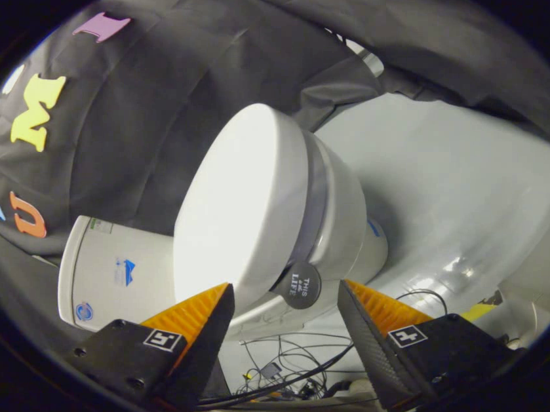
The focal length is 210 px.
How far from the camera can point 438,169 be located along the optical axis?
43.5 centimetres

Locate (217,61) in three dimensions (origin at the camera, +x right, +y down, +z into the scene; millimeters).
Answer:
(-261, -702, 669)

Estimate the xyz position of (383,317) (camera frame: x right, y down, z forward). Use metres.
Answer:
(0.058, 0.071, 0.088)

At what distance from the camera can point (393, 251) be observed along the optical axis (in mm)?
489

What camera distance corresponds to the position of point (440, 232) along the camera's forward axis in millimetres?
397

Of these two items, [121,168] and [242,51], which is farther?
[121,168]

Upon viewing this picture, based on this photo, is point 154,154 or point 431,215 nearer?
point 431,215

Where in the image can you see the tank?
(114, 272)

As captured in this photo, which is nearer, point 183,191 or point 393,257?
point 393,257

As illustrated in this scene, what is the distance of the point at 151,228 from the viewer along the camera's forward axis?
1.088 metres

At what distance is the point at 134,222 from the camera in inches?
39.32

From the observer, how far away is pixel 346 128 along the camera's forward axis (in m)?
0.749

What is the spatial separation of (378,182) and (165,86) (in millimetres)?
925

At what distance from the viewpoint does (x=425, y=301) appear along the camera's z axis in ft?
1.192

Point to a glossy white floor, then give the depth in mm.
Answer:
(451, 185), 394 mm

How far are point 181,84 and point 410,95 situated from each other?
2.955 feet

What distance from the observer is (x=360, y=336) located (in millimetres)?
88

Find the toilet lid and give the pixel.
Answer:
(238, 206)

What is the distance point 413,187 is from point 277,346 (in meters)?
0.752

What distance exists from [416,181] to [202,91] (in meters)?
0.912
